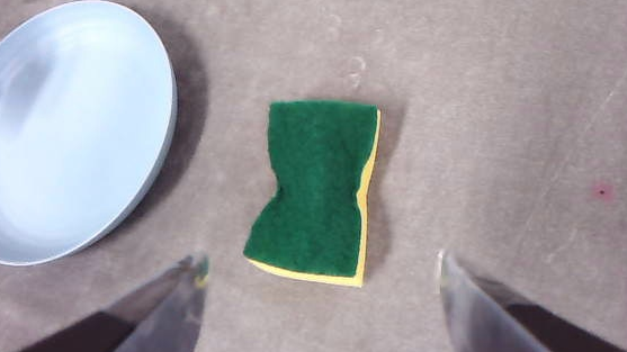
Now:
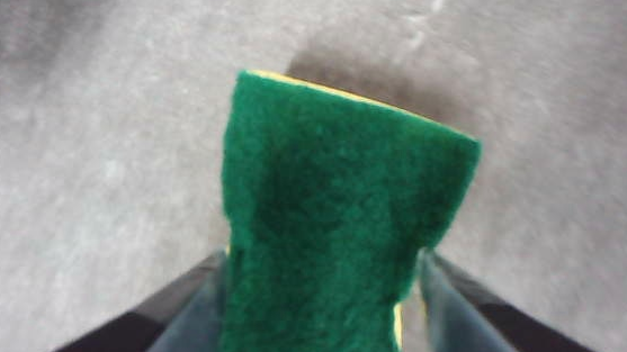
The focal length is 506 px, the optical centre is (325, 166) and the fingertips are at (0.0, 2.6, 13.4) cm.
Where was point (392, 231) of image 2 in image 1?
[344, 154]
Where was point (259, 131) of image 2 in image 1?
[281, 124]
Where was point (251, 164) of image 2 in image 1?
[279, 139]
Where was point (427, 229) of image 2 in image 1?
[361, 149]
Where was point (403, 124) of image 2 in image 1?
[340, 104]
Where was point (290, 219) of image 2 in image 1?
[298, 157]
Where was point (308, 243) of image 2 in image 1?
[307, 163]
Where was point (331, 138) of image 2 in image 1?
[310, 118]
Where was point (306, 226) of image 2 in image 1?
[305, 158]
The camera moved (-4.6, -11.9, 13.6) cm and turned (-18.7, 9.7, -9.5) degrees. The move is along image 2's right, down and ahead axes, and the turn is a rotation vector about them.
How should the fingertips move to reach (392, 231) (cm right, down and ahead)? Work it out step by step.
Same point in image 1: (344, 154)
Lens distortion: small
Without the rotation = (344, 154) rotated by (18.7, -9.7, 9.5) degrees = (272, -23)
Disparity in y = -23 - 231 = -254 px
Pixels from centre = -23 - 166 = -189 px
Depth = (focal length * move down - pixels from centre * move ahead) / disparity = (506 * (-11.9) - (-189) * 13.6) / (-254) = (-6021.4 - (-2570.4)) / (-254) = -3451 / (-254) = 13.6 cm
Right of the camera = (x - centre x) * depth / focal length = (392 - 325) * 13.6 / 506 = 1.8 cm
Down from the camera = (y - centre y) * depth / focal length = (231 - 166) * 13.6 / 506 = 1.7 cm
Offset = (right, down, depth) - fingertips = (1.8, 1.7, 13.6) - (0.0, 2.6, 13.4) = (1.8, -0.9, 0.2) cm
Between the fingers? maybe
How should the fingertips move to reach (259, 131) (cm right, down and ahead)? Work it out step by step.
Same point in image 1: (281, 124)
Lens distortion: small
Without the rotation = (281, 124) rotated by (18.7, -9.7, 9.5) degrees = (208, -73)
Disparity in y = -73 - 131 = -204 px
Pixels from centre = -73 - 166 = -239 px
Depth = (focal length * move down - pixels from centre * move ahead) / disparity = (506 * (-11.9) - (-239) * 13.6) / (-204) = (-6021.4 - (-3250.4)) / (-204) = -2771 / (-204) = 13.6 cm
Right of the camera = (x - centre x) * depth / focal length = (259 - 325) * 13.6 / 506 = -1.8 cm
Down from the camera = (y - centre y) * depth / focal length = (131 - 166) * 13.6 / 506 = -0.9 cm
Offset = (right, down, depth) - fingertips = (-1.8, -0.9, 13.6) - (0.0, 2.6, 13.4) = (-1.8, -3.5, 0.2) cm
Between the fingers? no
